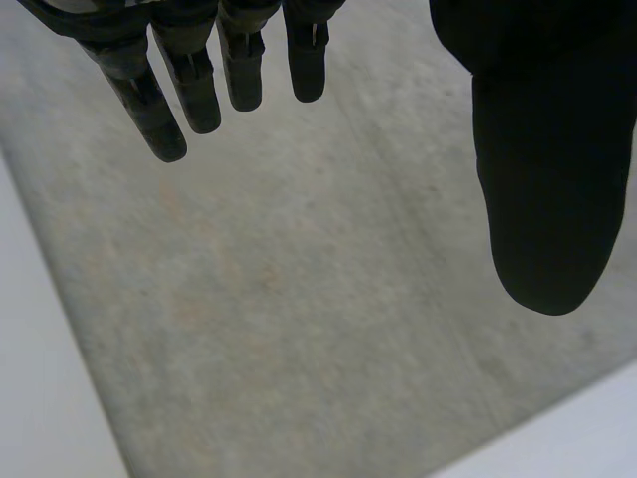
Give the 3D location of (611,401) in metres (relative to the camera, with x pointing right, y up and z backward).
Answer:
(0.455, -0.248, -0.603)

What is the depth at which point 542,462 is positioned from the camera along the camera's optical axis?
54.2 cm

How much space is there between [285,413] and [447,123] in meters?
0.58

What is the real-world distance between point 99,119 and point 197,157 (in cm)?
18.2

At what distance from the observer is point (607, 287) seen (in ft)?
2.28

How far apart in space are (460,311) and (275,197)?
1.222 ft

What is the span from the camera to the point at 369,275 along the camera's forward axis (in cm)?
66.5

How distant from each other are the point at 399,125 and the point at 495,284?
327 mm

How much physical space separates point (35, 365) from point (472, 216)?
2.343 ft

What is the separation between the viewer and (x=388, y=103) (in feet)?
2.31

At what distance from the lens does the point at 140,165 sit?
0.66 metres

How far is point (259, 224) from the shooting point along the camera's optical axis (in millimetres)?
661

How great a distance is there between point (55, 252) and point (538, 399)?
848 mm

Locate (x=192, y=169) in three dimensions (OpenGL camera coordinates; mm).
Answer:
(-216, 124, -665)

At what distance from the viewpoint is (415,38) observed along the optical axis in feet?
2.37

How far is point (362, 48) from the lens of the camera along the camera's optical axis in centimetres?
71.3

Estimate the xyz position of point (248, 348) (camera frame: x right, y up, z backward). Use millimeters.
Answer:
(-116, -172, -637)

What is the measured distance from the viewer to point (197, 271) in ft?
2.12
